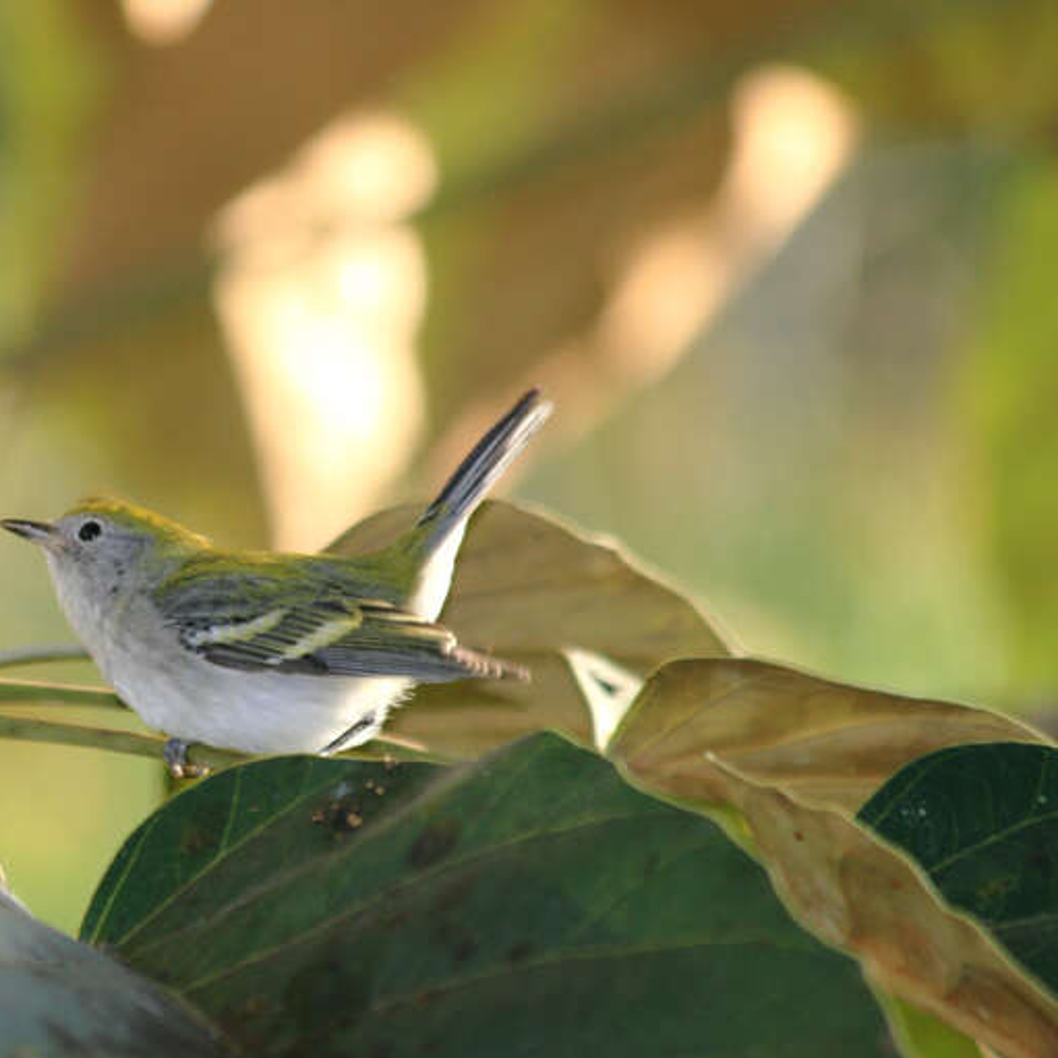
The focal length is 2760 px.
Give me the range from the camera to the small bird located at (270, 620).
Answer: Depth: 54.3cm.
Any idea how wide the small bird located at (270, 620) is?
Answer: Maybe 3.9cm.
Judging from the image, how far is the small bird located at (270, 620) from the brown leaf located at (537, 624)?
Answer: About 11.5cm apart.
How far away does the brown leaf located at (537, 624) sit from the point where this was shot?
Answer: 43.5cm from the camera.
